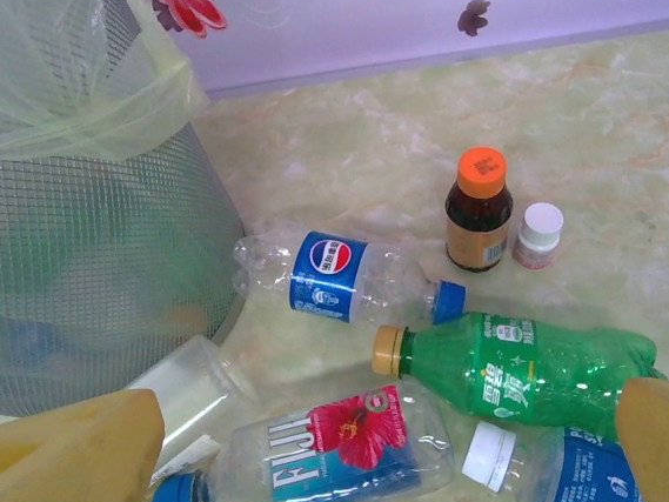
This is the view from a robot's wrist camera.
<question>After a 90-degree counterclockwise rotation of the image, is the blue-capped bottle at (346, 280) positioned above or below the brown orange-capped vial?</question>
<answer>below</answer>
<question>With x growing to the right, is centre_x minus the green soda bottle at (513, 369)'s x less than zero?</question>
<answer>yes</answer>
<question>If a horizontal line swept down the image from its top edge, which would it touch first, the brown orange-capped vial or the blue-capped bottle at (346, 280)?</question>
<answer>the brown orange-capped vial</answer>
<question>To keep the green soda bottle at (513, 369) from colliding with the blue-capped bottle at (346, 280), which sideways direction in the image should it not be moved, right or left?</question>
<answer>left</answer>
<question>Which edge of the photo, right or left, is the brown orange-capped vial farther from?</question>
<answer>left</answer>
